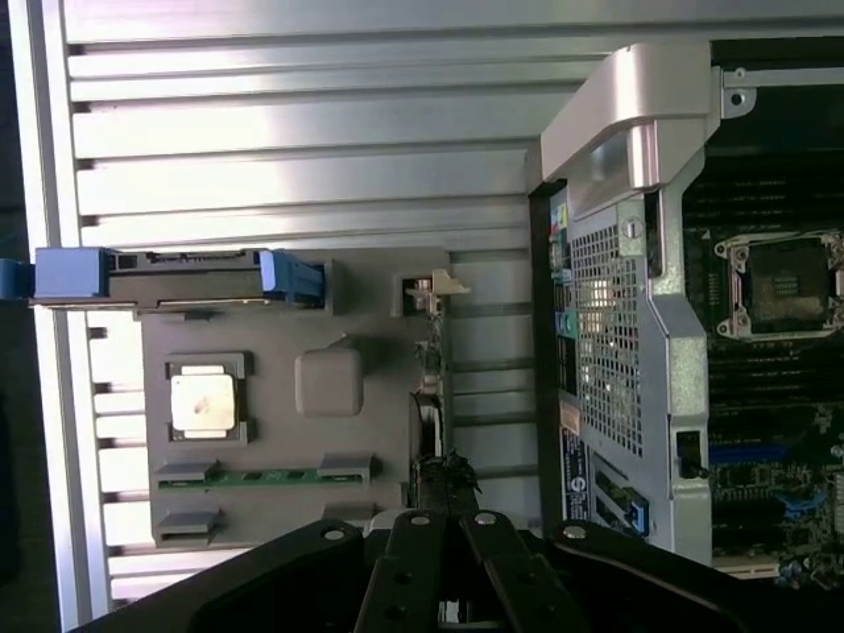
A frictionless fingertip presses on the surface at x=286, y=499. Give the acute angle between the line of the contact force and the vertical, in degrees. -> Roughly 1 deg
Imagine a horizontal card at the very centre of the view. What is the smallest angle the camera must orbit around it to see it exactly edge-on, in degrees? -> Roughly 88 deg
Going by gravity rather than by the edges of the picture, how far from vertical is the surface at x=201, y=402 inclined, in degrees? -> Roughly 88 deg
